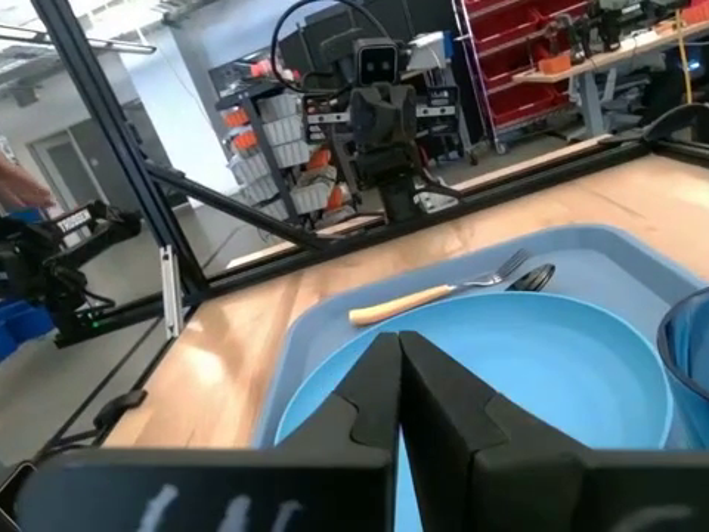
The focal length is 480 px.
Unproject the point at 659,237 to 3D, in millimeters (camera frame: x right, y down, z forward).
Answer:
(299, -28, 470)

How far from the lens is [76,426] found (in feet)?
7.978

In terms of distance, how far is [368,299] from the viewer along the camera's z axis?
551mm

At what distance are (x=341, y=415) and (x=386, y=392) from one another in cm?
1.1

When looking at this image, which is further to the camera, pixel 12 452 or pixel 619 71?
pixel 619 71

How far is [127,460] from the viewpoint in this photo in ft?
0.113

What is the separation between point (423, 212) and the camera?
0.735 m

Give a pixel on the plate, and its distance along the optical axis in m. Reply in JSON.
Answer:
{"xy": [494, 368], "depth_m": 0.368}

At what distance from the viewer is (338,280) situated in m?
0.665

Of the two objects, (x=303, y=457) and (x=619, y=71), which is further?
(x=619, y=71)

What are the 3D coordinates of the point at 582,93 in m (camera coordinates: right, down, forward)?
(1.235, -0.932, 2.599)

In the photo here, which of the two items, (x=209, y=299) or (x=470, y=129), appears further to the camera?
(x=470, y=129)

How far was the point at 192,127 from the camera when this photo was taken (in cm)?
529.1

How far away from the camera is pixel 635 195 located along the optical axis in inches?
22.67

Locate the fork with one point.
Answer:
(409, 302)

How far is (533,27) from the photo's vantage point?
407.1cm

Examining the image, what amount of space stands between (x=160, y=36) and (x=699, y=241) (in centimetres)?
569.6

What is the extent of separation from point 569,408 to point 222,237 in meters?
4.725

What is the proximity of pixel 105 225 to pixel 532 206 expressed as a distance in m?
0.665
